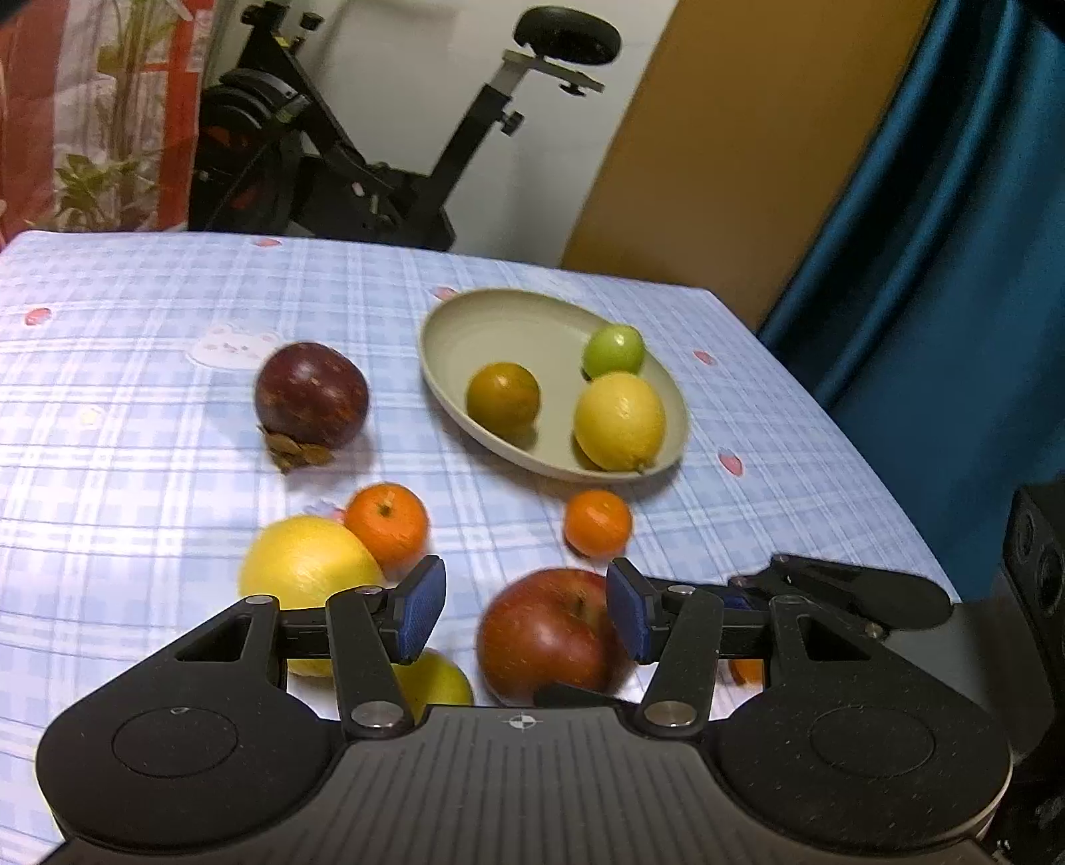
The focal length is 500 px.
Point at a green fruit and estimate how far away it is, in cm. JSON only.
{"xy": [616, 346], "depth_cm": 34.5}
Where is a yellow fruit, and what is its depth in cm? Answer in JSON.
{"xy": [619, 418], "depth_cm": 27.4}
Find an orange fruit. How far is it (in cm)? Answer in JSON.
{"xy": [597, 527], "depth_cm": 24.7}
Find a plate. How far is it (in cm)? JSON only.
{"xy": [478, 329], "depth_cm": 36.3}
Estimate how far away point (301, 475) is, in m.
0.236
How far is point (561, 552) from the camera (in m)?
0.259
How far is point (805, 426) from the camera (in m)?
0.468
